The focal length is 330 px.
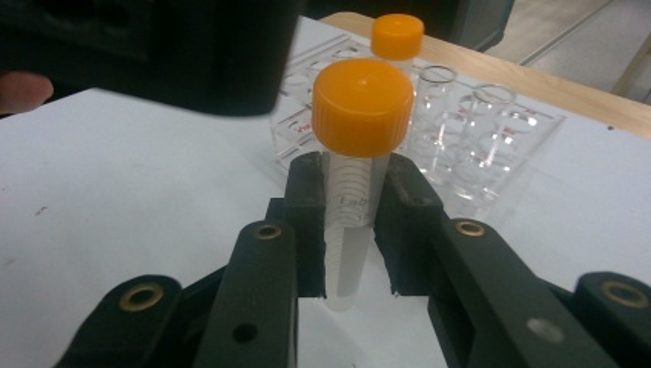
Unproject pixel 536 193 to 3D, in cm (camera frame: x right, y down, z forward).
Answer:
(14.6, 0.7, 22.9)

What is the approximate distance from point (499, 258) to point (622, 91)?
63.46 inches

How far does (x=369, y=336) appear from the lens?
6.59 inches

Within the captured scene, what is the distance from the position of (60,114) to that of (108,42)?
1.182 feet

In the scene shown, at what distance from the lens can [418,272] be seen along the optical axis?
0.08 meters

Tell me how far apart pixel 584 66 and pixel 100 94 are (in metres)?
2.18

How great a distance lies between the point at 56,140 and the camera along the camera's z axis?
0.939 ft

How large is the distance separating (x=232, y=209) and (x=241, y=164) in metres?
0.04

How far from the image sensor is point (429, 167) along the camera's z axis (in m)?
0.15

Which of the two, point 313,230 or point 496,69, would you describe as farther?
point 496,69

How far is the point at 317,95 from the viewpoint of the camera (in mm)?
62

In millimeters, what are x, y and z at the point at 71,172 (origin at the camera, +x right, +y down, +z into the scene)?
(-197, -9, 257)

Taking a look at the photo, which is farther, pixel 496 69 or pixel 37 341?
pixel 496 69

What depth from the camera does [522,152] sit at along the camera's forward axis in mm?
153

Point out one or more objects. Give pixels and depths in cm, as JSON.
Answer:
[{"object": "orange cap", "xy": [361, 108], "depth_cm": 5.7}]

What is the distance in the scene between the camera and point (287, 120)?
0.784ft

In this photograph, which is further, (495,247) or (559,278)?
(559,278)

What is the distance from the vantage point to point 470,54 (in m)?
0.42
